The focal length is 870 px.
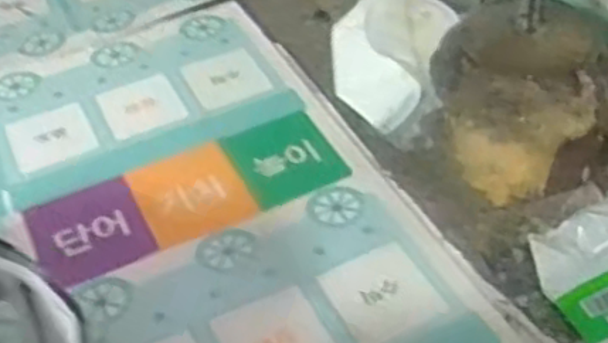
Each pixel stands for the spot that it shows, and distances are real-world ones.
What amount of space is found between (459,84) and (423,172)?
10.2 cm

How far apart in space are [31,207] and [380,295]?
0.260 meters

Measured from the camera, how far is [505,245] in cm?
55.4

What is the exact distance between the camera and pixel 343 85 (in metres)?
0.679

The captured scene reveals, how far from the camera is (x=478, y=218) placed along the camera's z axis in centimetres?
57.2

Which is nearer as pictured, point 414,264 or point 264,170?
point 414,264

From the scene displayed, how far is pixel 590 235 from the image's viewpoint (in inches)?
21.49

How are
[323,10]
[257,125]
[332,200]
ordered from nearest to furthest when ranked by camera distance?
[332,200] → [257,125] → [323,10]

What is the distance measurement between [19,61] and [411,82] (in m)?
0.348

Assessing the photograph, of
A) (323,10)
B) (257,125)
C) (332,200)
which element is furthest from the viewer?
(323,10)

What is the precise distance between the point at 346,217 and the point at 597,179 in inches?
6.90

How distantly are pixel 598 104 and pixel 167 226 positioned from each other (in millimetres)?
294

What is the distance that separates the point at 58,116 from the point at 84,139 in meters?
0.040

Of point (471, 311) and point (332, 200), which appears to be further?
point (332, 200)

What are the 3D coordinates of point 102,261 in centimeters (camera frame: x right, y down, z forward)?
(-13.0, 5.8, 58.2)

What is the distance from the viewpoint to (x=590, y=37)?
526 mm

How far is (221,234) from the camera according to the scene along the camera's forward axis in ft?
1.944

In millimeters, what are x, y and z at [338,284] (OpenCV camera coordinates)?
(22, 71, 550)

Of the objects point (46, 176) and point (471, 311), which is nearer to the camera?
point (471, 311)

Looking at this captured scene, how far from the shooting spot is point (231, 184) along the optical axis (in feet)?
2.056

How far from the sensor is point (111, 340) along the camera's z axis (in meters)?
0.533

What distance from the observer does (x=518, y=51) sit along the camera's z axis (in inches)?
20.30

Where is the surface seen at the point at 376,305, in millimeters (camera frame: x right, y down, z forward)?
(44, 82, 534)
